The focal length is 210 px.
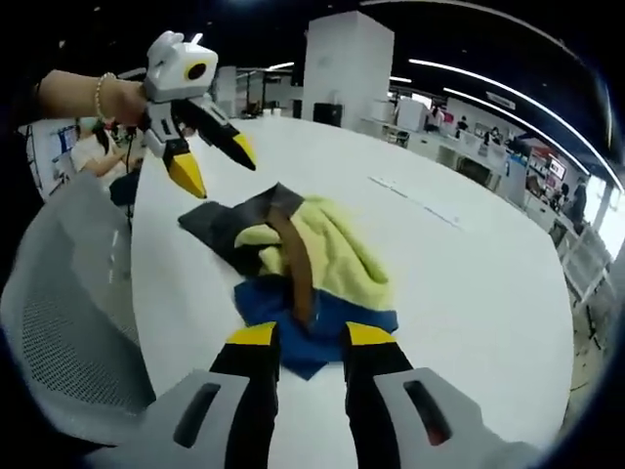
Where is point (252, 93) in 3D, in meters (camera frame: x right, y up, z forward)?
(-1.603, 3.954, 4.676)

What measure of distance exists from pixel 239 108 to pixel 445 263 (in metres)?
6.224

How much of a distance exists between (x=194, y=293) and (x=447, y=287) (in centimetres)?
33.9

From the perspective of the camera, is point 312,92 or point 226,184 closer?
point 226,184

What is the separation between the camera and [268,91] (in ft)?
15.222

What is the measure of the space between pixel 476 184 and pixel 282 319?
0.973 m

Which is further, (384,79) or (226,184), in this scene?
(384,79)

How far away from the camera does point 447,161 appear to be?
2082mm

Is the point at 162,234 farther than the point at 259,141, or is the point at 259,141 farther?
the point at 259,141

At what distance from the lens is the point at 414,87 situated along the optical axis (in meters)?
4.415

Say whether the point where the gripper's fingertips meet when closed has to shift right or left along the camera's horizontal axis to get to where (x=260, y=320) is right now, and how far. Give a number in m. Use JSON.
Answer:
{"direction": "left", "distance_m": 0.056}

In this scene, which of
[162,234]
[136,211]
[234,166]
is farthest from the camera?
[234,166]

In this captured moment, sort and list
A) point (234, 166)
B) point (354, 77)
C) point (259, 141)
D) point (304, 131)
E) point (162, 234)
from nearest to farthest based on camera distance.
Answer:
point (162, 234), point (234, 166), point (259, 141), point (304, 131), point (354, 77)

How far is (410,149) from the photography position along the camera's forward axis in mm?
2029

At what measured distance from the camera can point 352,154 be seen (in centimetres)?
71.3

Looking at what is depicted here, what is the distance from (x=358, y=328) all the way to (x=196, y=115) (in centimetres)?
26.5

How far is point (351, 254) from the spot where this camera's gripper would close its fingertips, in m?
0.086

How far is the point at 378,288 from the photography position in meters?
0.179

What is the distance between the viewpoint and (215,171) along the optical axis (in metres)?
0.514

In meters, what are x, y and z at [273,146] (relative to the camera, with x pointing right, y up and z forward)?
(-0.137, 0.338, 0.737)

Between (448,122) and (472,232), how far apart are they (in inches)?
264.97

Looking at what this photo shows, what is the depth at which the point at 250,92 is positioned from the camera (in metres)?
4.642

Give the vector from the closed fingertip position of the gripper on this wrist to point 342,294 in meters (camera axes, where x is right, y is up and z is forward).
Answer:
(0.019, 0.000, 0.055)

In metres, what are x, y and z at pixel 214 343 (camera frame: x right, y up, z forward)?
(-0.095, -0.109, 0.170)

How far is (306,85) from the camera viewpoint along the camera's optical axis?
282.1 centimetres

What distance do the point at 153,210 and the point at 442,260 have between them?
562mm

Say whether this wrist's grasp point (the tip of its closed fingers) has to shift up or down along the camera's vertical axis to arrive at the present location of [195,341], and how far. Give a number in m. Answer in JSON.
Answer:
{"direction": "down", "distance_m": 0.054}
